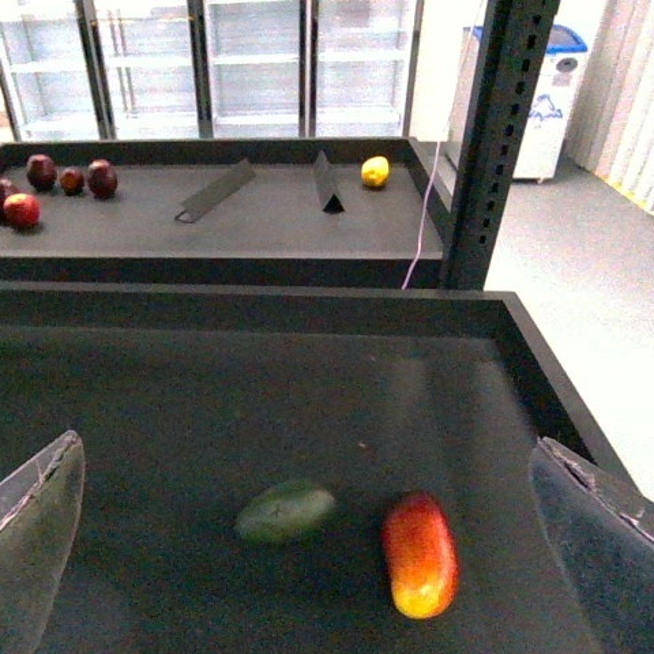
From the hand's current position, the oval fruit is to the right.
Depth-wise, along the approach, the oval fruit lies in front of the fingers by 22.7 cm.
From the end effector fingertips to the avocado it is 43.3 cm.
